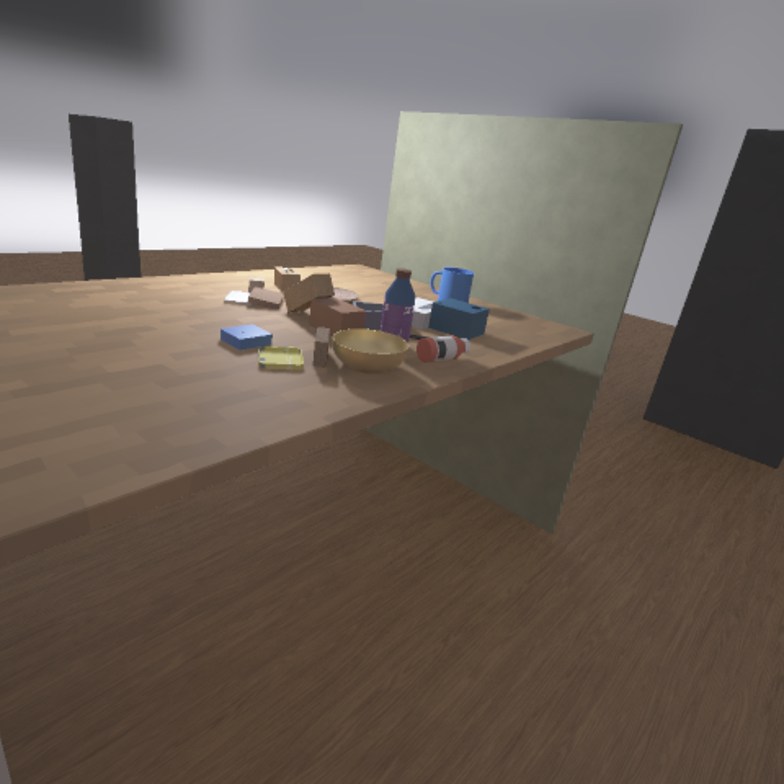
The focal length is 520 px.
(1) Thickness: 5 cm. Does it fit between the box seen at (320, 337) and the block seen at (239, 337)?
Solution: yes
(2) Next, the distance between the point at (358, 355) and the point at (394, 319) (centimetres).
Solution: 18
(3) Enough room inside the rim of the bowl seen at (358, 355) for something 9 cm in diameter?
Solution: yes
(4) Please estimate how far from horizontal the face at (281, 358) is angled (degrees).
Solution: 1
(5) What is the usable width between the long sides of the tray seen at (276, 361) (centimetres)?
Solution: 7
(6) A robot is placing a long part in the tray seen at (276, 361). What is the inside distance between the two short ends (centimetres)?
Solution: 8
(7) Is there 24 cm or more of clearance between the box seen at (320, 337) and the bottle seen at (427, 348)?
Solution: no
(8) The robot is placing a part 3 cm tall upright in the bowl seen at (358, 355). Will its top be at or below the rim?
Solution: yes
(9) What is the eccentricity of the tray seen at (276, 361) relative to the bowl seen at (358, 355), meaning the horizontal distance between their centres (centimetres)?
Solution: 16
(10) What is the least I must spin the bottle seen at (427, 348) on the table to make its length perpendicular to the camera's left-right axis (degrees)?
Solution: 53
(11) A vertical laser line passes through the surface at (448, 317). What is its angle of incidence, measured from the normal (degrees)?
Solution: 89
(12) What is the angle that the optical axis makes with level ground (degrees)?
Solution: 23
